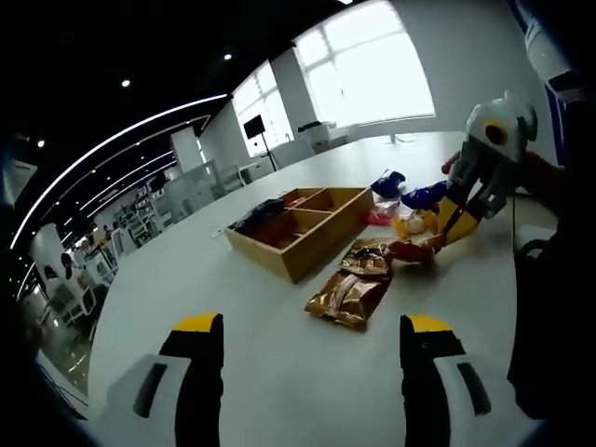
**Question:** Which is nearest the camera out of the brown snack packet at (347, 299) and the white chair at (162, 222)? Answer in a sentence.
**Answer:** Of the brown snack packet at (347, 299) and the white chair at (162, 222), the one in front from the camera's view is the brown snack packet.

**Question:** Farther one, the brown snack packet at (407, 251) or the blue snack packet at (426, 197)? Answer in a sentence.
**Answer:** Of the pair the brown snack packet at (407, 251) and the blue snack packet at (426, 197), the one farther out is the blue snack packet.

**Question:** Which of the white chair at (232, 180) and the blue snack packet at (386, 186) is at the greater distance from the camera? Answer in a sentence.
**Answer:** Of the white chair at (232, 180) and the blue snack packet at (386, 186), the one sitting further away is the white chair.

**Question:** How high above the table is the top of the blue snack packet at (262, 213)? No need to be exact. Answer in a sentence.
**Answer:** Measured up from the table, the highest point of the blue snack packet at (262, 213) is at 3 inches.

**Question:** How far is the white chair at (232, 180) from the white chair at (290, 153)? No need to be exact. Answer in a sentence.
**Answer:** A straight line from the white chair at (232, 180) to the white chair at (290, 153) would be 70 inches long.

